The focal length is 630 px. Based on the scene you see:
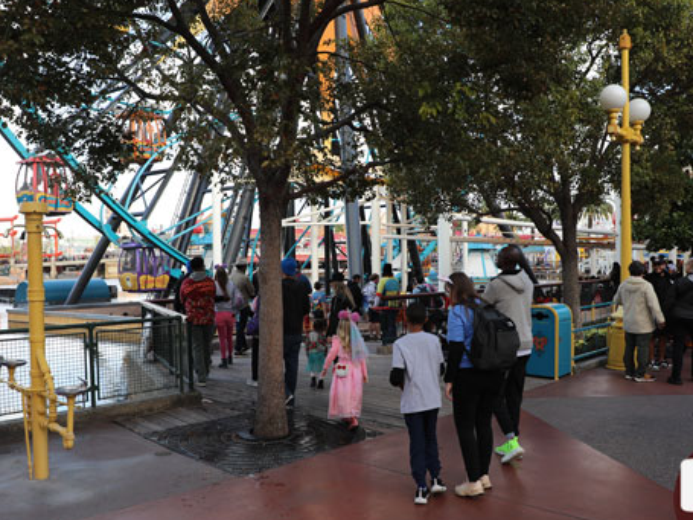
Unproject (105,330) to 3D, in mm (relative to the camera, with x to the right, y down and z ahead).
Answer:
(-2946, 860, 7683)

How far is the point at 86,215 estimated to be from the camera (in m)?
26.2

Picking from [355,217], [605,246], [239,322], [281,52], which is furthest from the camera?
[605,246]

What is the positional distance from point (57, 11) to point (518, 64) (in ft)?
15.6

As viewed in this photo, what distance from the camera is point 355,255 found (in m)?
20.2

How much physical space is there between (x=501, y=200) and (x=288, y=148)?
1121 centimetres

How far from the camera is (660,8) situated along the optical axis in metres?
12.5

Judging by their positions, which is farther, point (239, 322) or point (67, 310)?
point (67, 310)

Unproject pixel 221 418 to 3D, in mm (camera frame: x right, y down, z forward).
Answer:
(-1508, 1915, 7534)

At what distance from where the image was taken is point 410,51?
773 cm

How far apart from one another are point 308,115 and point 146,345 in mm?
3557

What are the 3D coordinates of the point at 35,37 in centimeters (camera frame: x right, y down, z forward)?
(-257, -183, 526)

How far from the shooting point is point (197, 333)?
9.64 m

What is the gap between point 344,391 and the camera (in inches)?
272

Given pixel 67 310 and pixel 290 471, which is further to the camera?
pixel 67 310

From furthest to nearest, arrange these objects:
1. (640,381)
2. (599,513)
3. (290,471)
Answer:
(640,381)
(290,471)
(599,513)

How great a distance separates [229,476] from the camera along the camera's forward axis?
18.2ft

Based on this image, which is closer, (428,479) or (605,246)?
(428,479)

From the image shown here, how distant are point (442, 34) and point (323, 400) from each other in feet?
21.3

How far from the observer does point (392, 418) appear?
7508 millimetres

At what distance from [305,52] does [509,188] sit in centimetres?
735

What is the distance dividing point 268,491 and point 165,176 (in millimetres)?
29171

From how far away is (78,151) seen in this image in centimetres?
742
